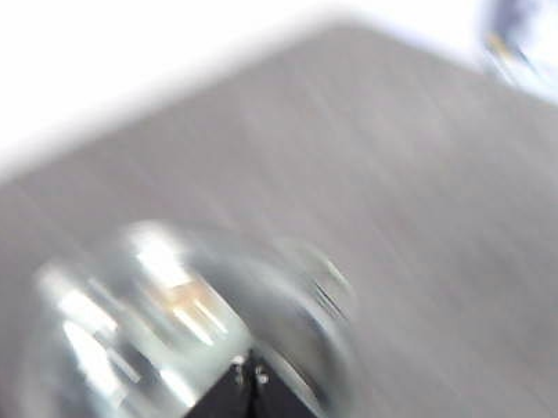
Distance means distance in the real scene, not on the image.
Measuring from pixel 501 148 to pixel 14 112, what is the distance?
0.648 m

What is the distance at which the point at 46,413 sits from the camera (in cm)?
39.4

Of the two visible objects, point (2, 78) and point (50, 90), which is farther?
point (50, 90)

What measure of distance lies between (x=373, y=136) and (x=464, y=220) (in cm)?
19.2

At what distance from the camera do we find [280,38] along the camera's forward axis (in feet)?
3.545

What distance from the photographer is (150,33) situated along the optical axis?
948 mm

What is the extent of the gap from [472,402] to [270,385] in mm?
510

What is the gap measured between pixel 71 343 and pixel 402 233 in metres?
0.425

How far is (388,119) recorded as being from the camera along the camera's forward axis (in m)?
0.914

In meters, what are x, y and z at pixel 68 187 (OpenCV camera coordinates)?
(-0.261, -0.027, 0.772)

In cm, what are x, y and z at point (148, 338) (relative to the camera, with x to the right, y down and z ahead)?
(-8.4, 8.4, 39.8)

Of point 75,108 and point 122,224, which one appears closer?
point 122,224

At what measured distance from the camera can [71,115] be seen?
884mm

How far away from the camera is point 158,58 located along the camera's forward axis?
0.982 metres

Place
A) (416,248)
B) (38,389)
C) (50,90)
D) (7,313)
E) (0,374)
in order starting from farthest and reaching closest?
(50,90), (416,248), (7,313), (0,374), (38,389)

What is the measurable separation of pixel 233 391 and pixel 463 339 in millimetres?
554

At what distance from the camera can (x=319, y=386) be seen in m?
0.435

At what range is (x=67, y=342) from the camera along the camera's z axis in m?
0.436

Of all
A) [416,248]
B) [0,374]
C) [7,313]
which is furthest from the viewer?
[416,248]

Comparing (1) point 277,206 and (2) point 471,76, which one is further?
(2) point 471,76

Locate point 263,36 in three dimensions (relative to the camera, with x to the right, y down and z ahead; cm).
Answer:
(-2.6, -28.8, 107.9)

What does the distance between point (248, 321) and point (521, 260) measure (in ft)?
1.246

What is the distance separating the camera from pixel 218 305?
42.9cm
